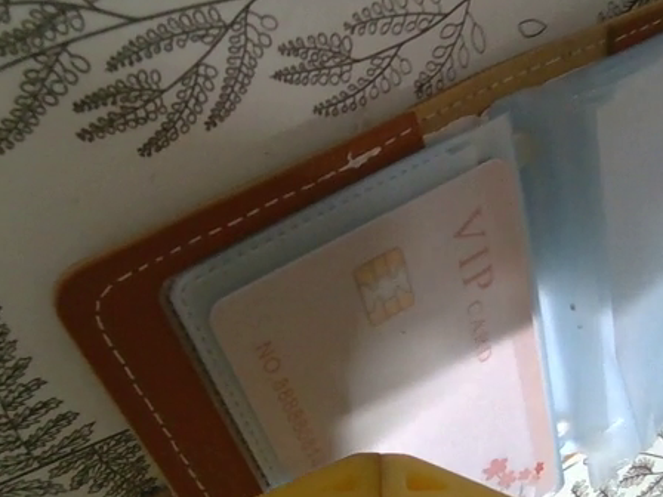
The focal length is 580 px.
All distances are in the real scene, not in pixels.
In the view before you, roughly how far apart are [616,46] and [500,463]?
85 mm

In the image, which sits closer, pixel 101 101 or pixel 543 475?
pixel 101 101

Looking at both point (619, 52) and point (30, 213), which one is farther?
point (619, 52)

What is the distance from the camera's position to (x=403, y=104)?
0.094 metres

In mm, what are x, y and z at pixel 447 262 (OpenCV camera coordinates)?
(19, 2, 95)

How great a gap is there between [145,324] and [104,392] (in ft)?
0.047

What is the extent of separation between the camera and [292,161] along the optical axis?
0.285ft

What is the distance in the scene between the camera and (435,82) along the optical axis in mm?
95

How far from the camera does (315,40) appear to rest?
84mm

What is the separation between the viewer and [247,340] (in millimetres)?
83

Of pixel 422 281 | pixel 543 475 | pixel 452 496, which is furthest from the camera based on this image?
pixel 543 475

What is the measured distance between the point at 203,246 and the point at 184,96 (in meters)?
0.020

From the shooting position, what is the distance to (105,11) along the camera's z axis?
0.233 feet

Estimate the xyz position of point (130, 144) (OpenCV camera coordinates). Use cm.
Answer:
(-2.6, -1.3, 7.7)

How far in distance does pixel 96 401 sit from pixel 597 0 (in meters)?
0.111

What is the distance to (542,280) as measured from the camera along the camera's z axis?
0.110m

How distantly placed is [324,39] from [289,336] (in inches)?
1.72

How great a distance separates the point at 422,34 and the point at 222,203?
0.137 ft

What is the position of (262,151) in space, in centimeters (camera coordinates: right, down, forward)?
(-1.0, -1.4, 8.5)

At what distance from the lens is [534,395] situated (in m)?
0.114

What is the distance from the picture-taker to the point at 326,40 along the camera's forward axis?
8.5 centimetres

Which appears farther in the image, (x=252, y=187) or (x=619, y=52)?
(x=619, y=52)

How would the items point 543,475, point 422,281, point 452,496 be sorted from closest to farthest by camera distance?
1. point 452,496
2. point 422,281
3. point 543,475
